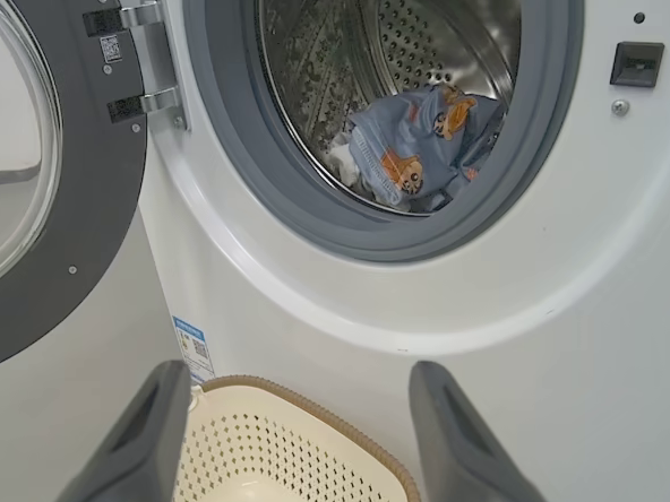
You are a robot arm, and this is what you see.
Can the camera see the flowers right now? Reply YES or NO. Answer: NO
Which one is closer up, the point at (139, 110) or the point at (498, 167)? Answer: point at (498, 167)
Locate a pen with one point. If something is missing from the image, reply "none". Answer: none
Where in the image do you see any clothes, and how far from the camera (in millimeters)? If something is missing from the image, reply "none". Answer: (418, 147), 501mm
